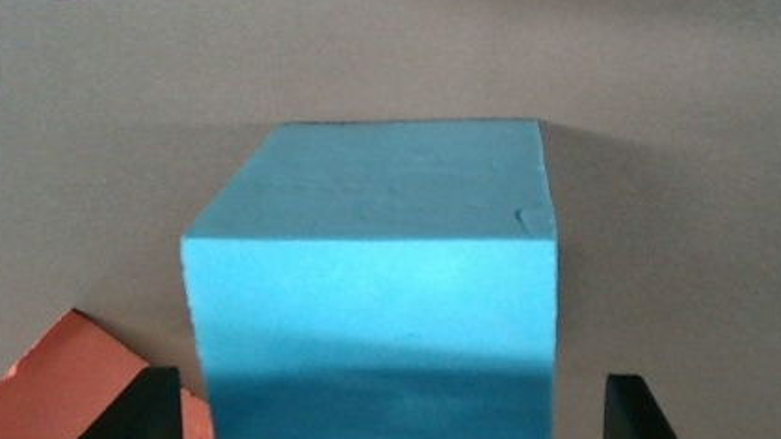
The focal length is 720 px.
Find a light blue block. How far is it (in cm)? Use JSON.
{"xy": [372, 261], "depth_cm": 11.7}
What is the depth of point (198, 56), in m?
0.169
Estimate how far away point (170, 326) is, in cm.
19.6
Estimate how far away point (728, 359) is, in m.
0.184
